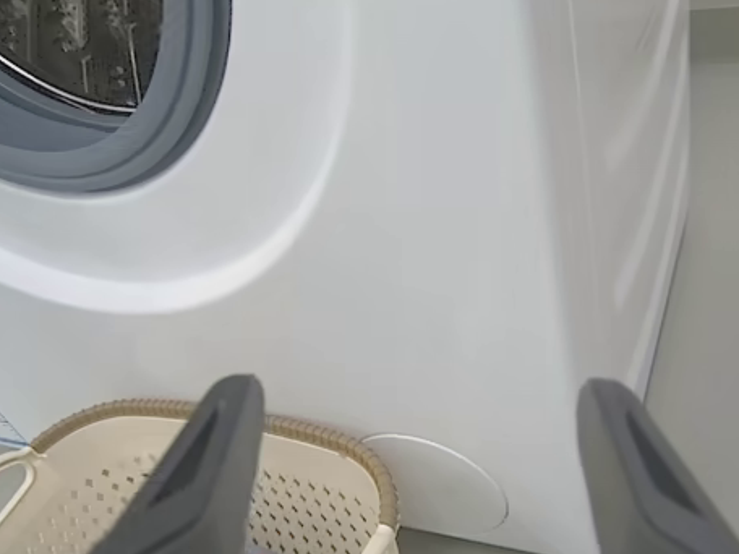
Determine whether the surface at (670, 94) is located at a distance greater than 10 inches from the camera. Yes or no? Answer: Yes
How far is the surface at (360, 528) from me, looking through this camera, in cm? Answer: It's about 52.6 centimetres away.
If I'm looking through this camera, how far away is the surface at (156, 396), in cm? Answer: I'd estimate 57.4 centimetres.
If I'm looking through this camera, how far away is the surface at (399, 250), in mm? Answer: Depth: 388 millimetres.
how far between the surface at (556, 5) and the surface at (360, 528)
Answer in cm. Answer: My estimate is 35.4 centimetres.
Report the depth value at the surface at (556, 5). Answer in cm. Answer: The camera is 31.9 centimetres from the surface at (556, 5).
